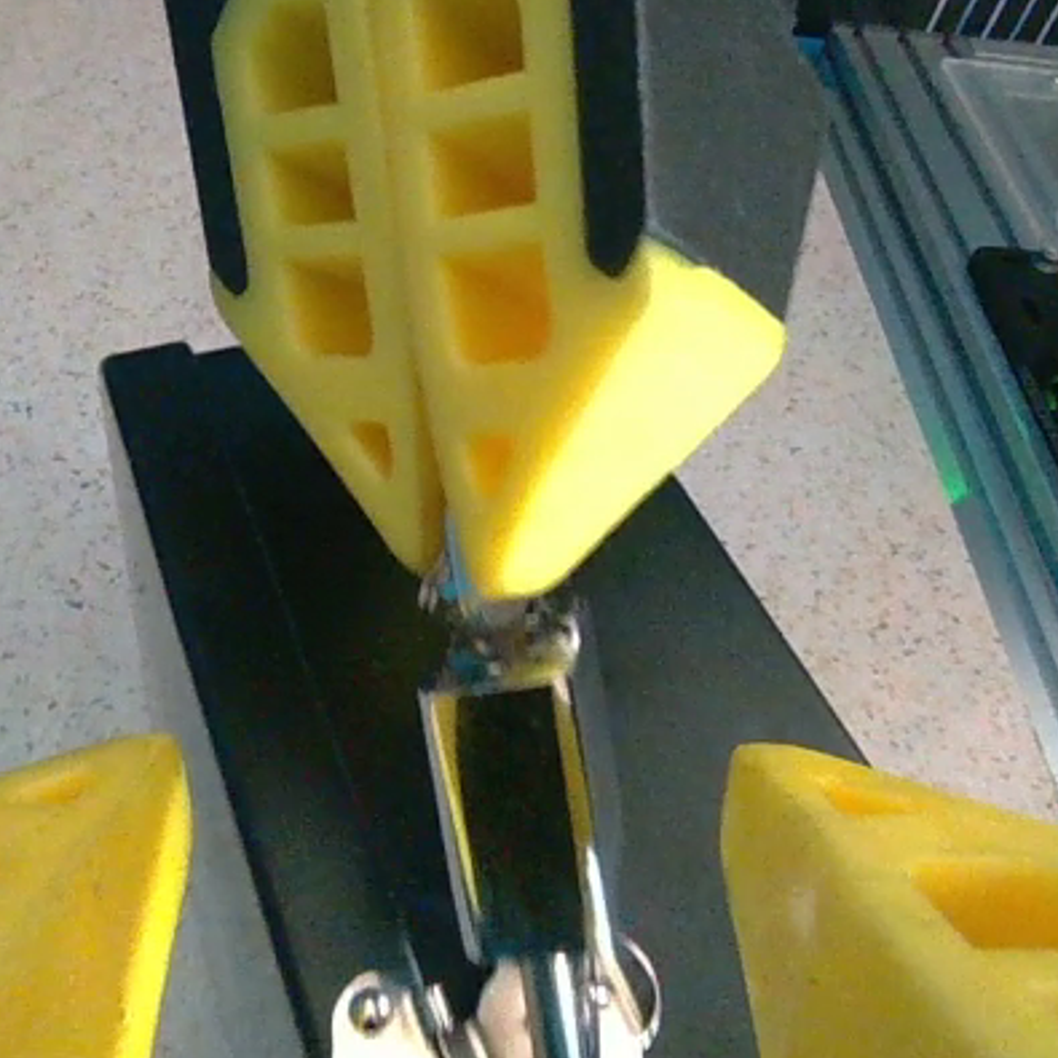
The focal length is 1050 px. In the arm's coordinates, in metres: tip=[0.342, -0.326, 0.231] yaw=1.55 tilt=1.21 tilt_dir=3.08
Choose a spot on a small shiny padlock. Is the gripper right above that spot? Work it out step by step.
Small shiny padlock: pixel (520, 804)
Going straight down, the gripper lands at: (443, 836)
Offset right in the picture: about 0.008 m
Offset up in the picture: about 0.002 m
Picture right, in the arm's axes = (cos(yaw), sin(yaw)) = (cos(1.55), sin(1.55)) = (0.021, 1.000)
Picture up, in the arm's axes = (-sin(yaw), cos(yaw)) = (-1.000, 0.021)
Move = offset right * picture right + offset up * picture up = 0.008 * (0.021, 1.000) + 0.002 * (-1.000, 0.021) = (-0.002, 0.008) m
New position = tip + move = (0.342, -0.326) + (-0.002, 0.008) = (0.340, -0.318) m
Distance to move = sqrt((-0.002)^2 + 0.008^2) = 0.008 m
Lined up (within 0.02 m)? 0.008 < 0.02, so yes
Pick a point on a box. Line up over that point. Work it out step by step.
Box: pixel (253, 660)
Going straight down, the gripper lands at: (443, 836)
Offset right in the picture: about -0.023 m
Offset up in the picture: about 0.032 m
Picture right, in the arm's axes = (cos(yaw), sin(yaw)) = (cos(1.55), sin(1.55)) = (0.021, 1.000)
Picture up, in the arm's axes = (-sin(yaw), cos(yaw)) = (-1.000, 0.021)
Move = offset right * picture right + offset up * picture up = -0.023 * (0.021, 1.000) + 0.032 * (-1.000, 0.021) = (-0.032, -0.022) m
New position = tip + move = (0.342, -0.326) + (-0.032, -0.022) = (0.310, -0.348) m
Distance to move = sqrt((-0.032)^2 + (-0.022)^2) = 0.039 m
Lined up before moving (within 0.02 m)? 0.039 >= 0.02, so no
